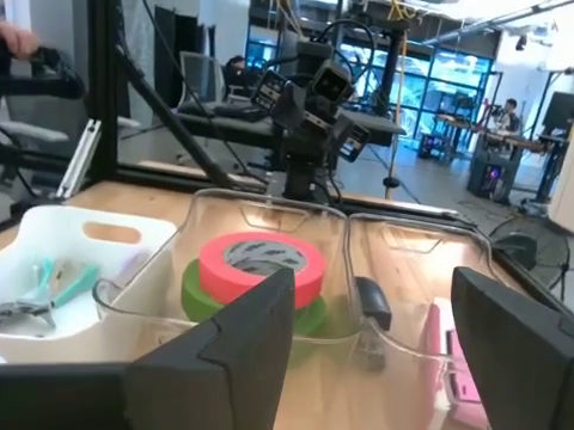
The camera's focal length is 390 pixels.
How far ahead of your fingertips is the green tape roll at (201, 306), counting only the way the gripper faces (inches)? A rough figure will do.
7
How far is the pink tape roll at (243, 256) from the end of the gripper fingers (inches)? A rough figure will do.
12
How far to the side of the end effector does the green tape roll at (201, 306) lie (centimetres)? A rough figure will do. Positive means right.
-13
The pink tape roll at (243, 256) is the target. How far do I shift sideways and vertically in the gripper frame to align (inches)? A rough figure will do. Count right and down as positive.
-4, 5
